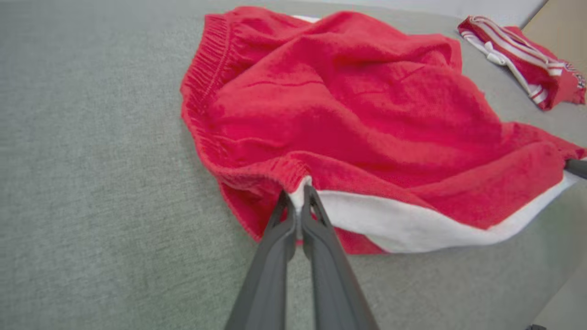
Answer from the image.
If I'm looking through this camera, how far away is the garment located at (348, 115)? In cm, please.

14.1 centimeters

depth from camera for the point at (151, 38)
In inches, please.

7.5 inches

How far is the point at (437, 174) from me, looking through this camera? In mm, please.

164 millimeters

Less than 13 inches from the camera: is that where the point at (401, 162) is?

yes

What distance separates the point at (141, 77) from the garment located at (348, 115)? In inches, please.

5.9 inches

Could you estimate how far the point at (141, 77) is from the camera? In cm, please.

16.2 centimeters

